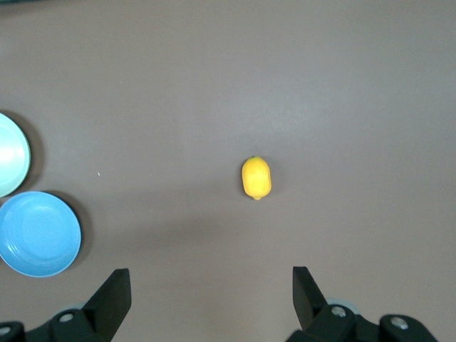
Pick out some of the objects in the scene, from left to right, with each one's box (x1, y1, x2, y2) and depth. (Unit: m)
- blue plate: [0, 192, 81, 277]; 0.632 m
- blue plate: [0, 113, 31, 197]; 0.613 m
- yellow lemon: [242, 156, 271, 200]; 0.562 m

